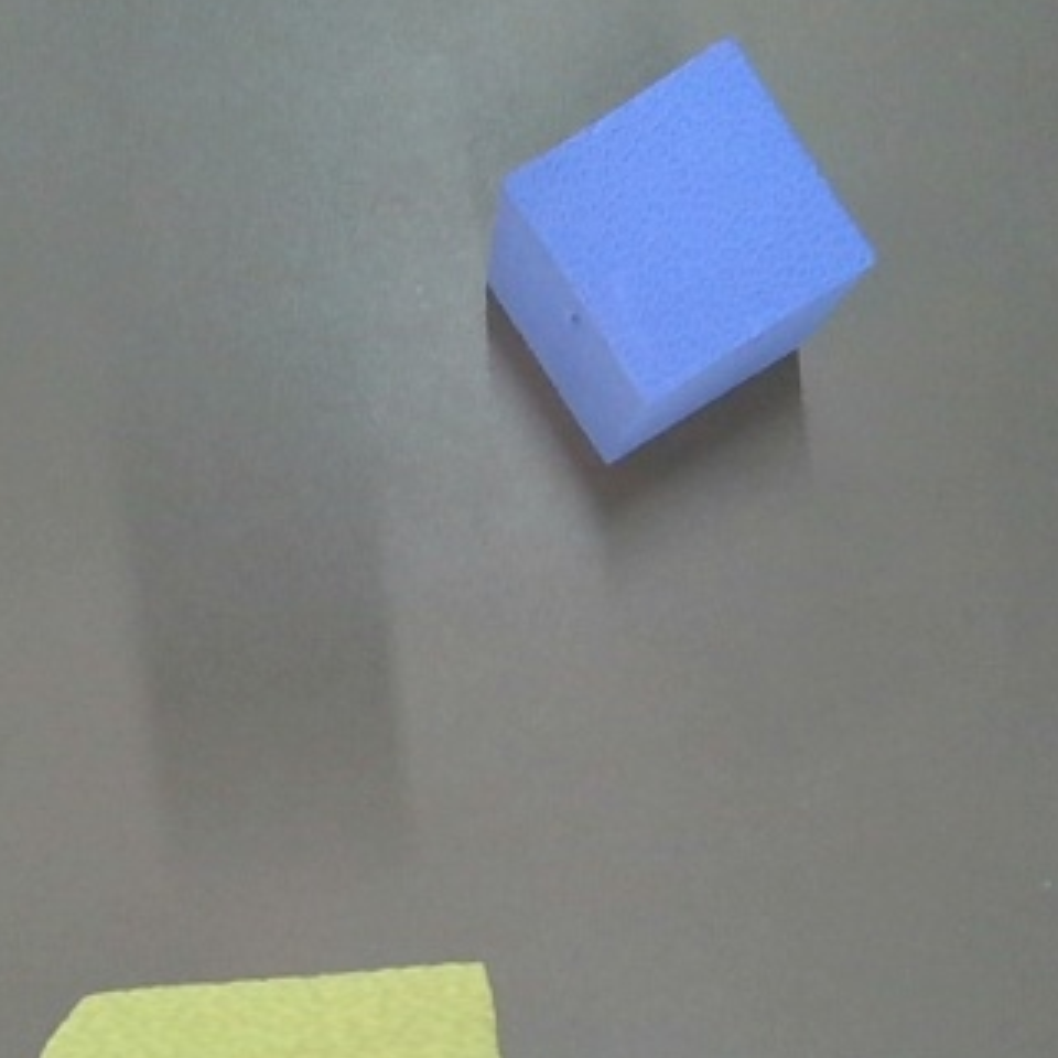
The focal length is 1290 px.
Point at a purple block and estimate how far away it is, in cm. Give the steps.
Location: (672, 249)
Edge pixels: (530, 342), (810, 159)
Size in the image = sqrt((810 - 530)^2 + (342 - 159)^2) = 334 px
True size ≈ 7.6 cm
Depth = focal length * true size / size in the image = 1290 * 7.6 / 334 = 29.4 cm
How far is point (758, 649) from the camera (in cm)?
33.7
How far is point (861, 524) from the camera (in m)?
0.336
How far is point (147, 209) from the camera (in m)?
0.348
